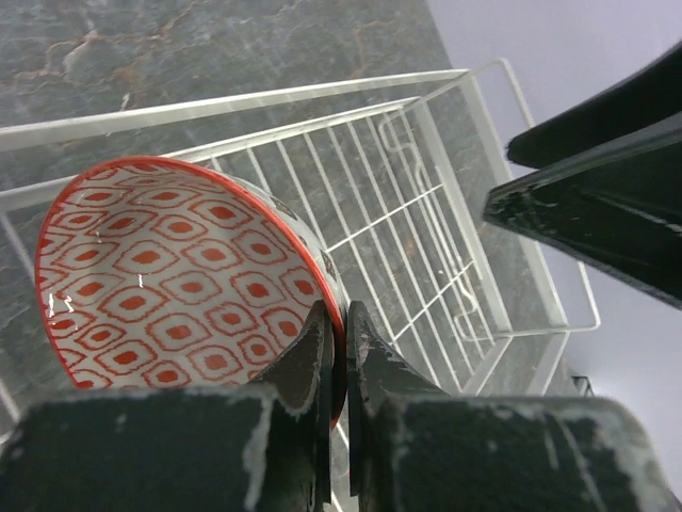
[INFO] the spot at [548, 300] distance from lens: 425 mm
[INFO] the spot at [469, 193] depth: 552 mm
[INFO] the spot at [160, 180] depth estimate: 137 mm
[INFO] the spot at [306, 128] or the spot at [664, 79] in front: the spot at [664, 79]
